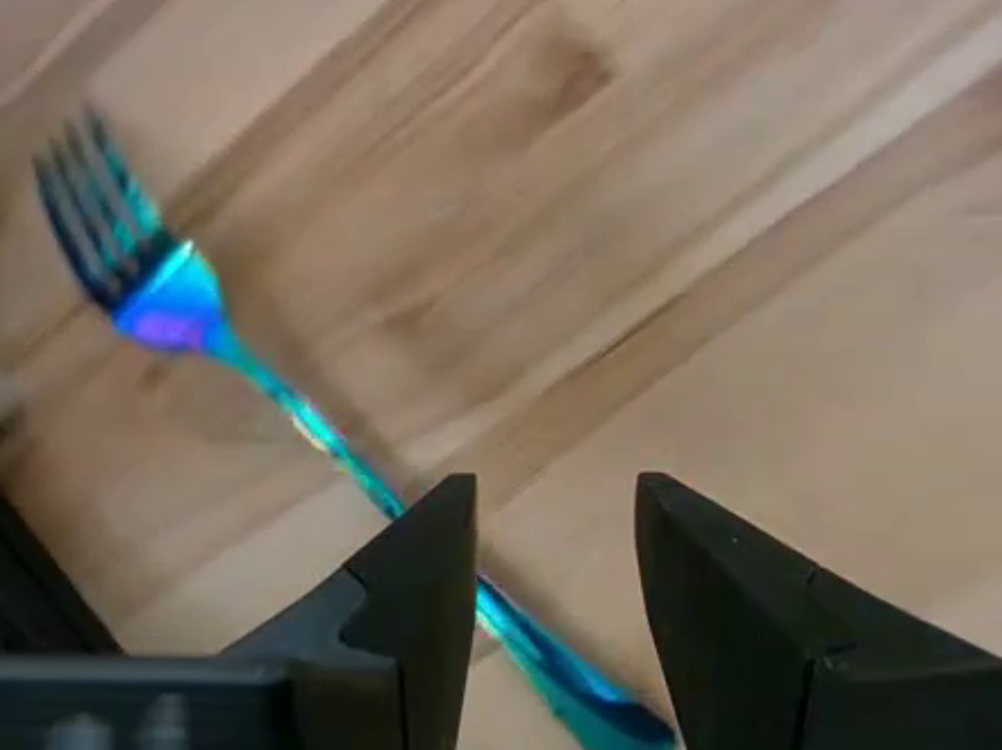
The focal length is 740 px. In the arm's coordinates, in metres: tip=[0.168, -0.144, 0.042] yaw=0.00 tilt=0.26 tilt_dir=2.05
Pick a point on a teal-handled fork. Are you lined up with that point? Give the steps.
Teal-handled fork: pixel (289, 410)
Spot straight below the gripper: (576, 430)
Offset right in the picture ≈ -0.068 m
Offset up in the picture ≈ 0.004 m
Picture right, in the arm's axes = (cos(yaw), sin(yaw)) = (cos(0.00), sin(0.00)) = (1.000, 0.000)
Picture up, in the arm's axes = (-sin(yaw), cos(yaw)) = (0.000, 1.000)
Move = offset right * picture right + offset up * picture up = -0.068 * (1.000, 0.000) + 0.004 * (0.000, 1.000) = (-0.068, 0.004) m
Goal = tip + move = (0.168, -0.144) + (-0.068, 0.004) = (0.100, -0.140) m
Length of the move = sqrt((-0.068)^2 + 0.004^2) = 0.068 m
Lined up (within 0.02 m)? 0.068 >= 0.02, so no
